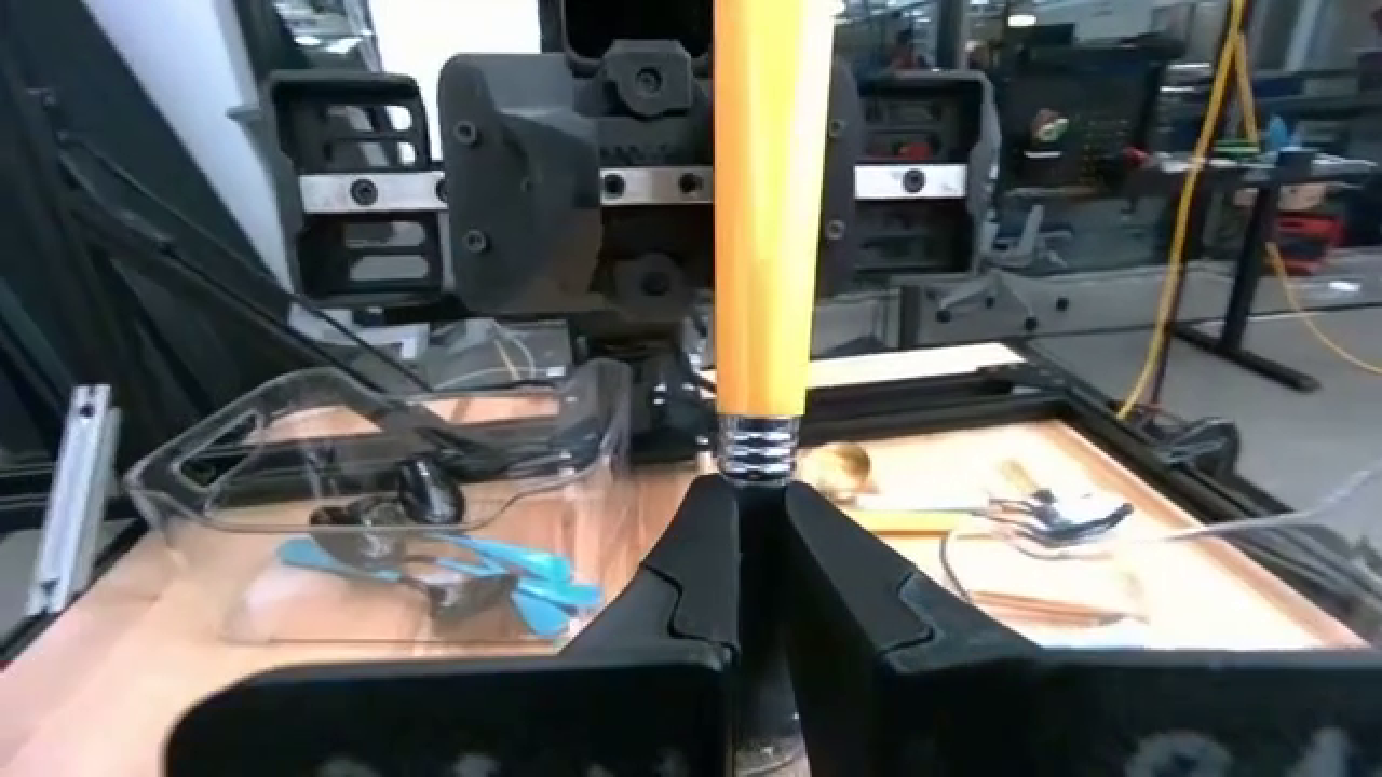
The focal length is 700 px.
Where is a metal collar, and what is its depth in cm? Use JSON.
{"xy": [759, 450], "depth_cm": 10.2}
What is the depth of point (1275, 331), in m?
3.069
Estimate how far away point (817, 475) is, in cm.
51.3
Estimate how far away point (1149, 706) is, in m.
0.035
